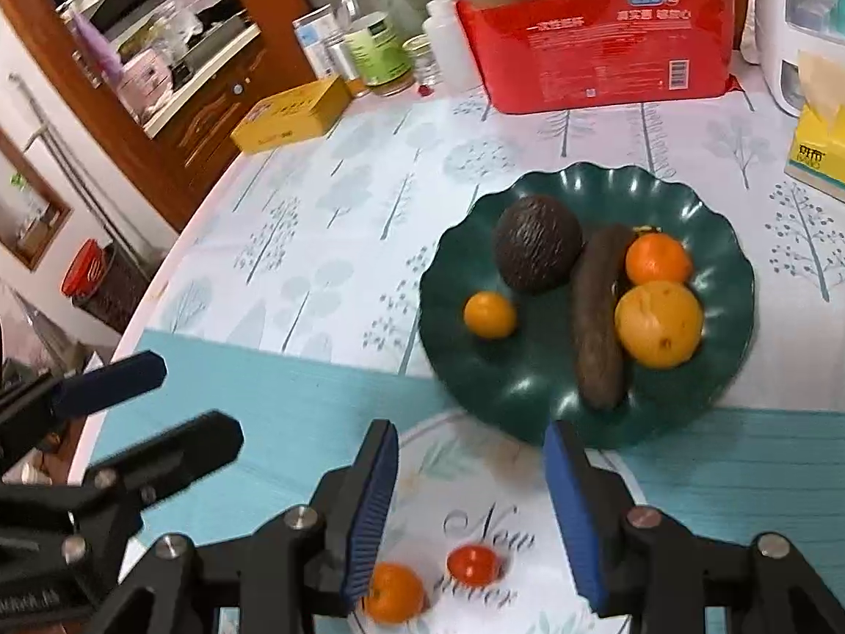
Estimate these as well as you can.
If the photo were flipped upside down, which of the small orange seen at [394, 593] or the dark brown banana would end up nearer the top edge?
The small orange.
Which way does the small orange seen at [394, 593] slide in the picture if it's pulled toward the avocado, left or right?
Right.
